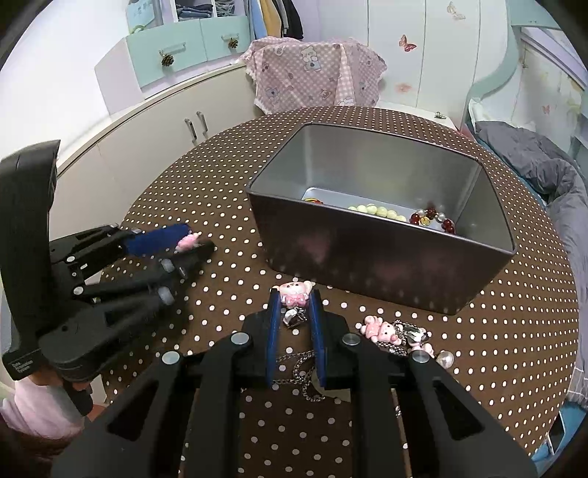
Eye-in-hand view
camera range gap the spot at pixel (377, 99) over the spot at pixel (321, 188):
94.0 cm.
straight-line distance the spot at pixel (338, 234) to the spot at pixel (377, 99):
144.2 cm.
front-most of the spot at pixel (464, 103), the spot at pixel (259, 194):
The spot at pixel (259, 194).
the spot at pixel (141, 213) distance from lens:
22.0 cm.
